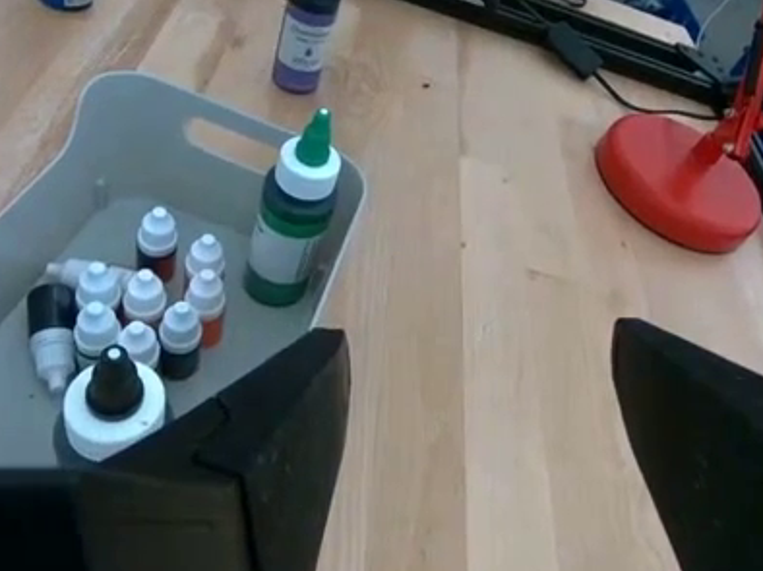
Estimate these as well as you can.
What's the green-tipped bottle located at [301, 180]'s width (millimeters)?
33 millimeters
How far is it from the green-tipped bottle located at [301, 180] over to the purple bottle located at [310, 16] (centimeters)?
19.1 centimeters
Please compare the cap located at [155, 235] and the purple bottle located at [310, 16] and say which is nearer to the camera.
the cap
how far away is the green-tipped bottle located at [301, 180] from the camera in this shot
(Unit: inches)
10.5 inches
